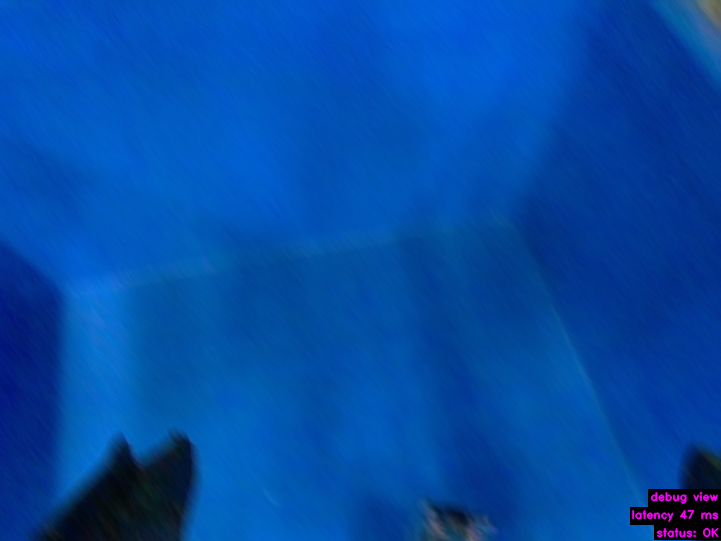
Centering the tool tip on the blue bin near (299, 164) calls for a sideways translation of 5.9 cm left.
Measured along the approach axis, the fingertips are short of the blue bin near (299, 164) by 21.9 cm.
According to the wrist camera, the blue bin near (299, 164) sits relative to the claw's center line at 0.3 cm up.
